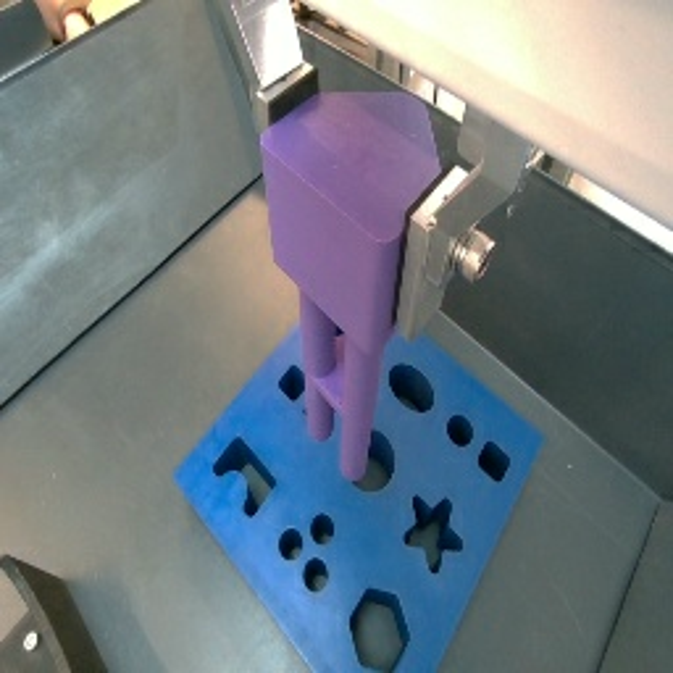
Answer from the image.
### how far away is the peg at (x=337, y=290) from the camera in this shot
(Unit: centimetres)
Approx. 13.4cm.

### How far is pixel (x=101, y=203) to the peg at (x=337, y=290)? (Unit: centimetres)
Approx. 44.7cm.

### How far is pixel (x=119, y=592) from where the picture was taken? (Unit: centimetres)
Approx. 35.4cm.

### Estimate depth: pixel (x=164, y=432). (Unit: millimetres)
Approx. 417mm.

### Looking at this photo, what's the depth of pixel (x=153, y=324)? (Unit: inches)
Approx. 18.8in.

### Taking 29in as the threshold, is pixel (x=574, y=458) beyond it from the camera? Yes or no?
No.

